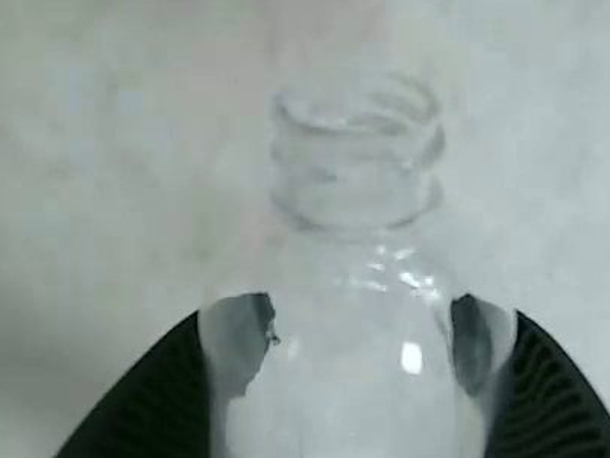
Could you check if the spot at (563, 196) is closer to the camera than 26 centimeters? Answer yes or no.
yes
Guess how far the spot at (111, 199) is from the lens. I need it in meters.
about 0.198 meters
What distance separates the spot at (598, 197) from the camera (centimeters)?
about 18.2 centimeters
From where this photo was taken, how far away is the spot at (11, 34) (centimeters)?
about 18.3 centimeters
